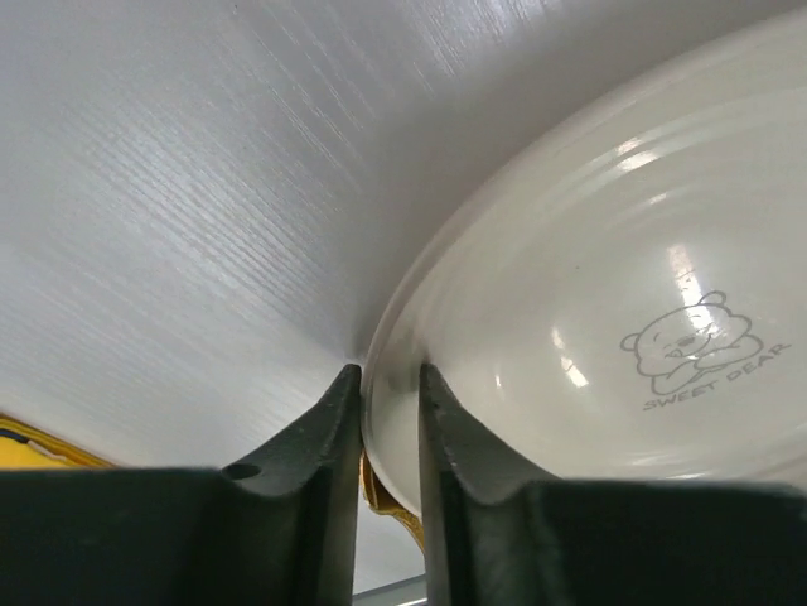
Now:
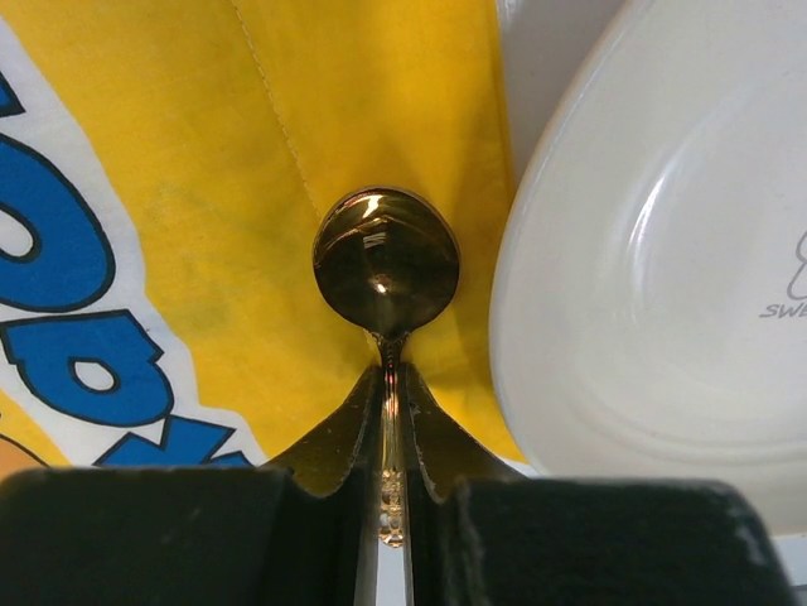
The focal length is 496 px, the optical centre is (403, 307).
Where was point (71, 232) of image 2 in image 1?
out of view
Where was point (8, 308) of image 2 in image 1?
out of view
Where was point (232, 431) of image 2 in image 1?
out of view
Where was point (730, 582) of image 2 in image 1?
on the gripper
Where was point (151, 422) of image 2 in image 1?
out of view
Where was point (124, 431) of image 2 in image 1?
out of view
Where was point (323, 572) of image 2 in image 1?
on the gripper
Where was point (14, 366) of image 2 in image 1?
out of view
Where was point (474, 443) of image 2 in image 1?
on the gripper
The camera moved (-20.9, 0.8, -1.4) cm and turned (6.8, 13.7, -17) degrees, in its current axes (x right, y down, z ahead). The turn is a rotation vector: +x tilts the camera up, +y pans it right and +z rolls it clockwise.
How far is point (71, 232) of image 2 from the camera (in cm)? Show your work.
Match in image 1: out of view, so can't triangulate
Depth ≈ 11.5 cm
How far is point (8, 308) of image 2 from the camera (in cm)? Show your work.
Match in image 1: out of view, so can't triangulate
Depth ≈ 12.7 cm
